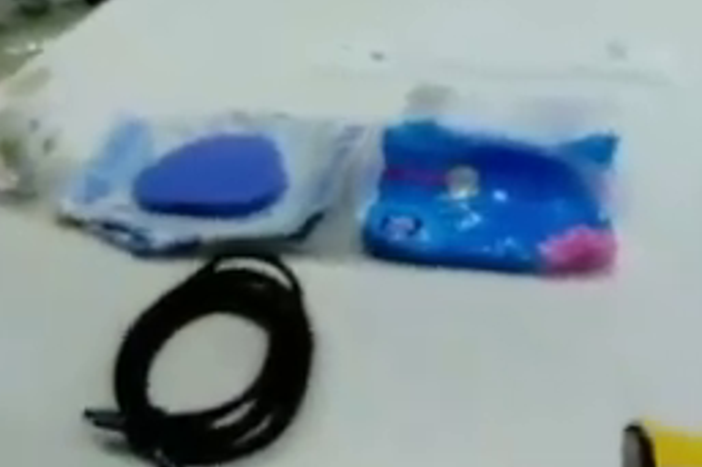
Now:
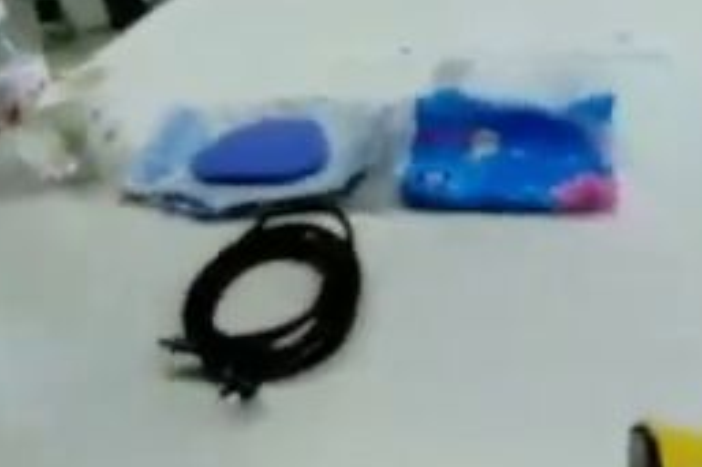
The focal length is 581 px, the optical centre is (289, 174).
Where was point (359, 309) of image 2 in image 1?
[311, 381]
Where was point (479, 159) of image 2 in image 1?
[455, 202]
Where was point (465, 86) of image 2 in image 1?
[443, 117]
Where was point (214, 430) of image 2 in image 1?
out of view
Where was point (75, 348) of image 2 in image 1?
[3, 400]
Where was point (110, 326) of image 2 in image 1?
[40, 377]
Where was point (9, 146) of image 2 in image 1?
out of view
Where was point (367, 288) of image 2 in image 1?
[321, 354]
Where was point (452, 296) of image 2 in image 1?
[416, 373]
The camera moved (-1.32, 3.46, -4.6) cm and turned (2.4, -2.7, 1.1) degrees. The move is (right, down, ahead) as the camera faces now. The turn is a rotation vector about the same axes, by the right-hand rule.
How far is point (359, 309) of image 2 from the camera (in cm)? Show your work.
Match in image 1: (311, 381)
Lens distortion: too large to triangulate
Estimated depth ≈ 29.0 cm
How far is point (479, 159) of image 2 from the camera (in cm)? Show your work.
Match in image 1: (455, 202)
Lens distortion: too large to triangulate
Estimated depth ≈ 34.2 cm
